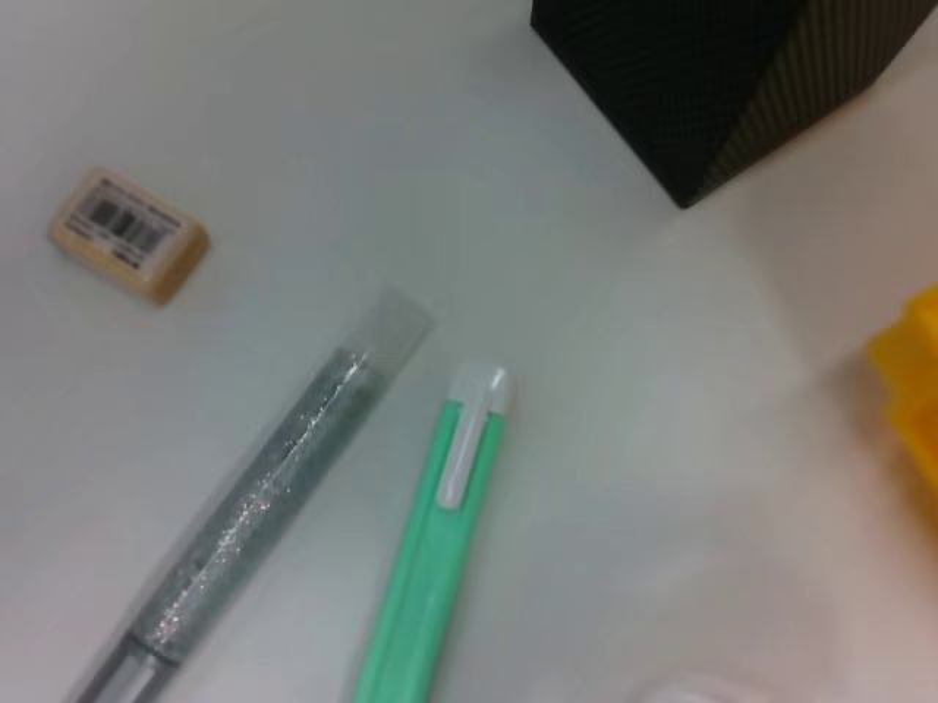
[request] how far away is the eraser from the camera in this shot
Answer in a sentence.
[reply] It's roughly 22.4 centimetres from the lens.
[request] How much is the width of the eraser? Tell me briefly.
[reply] Roughly 2.4 centimetres.
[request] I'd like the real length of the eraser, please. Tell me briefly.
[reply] 3.4 centimetres or so.
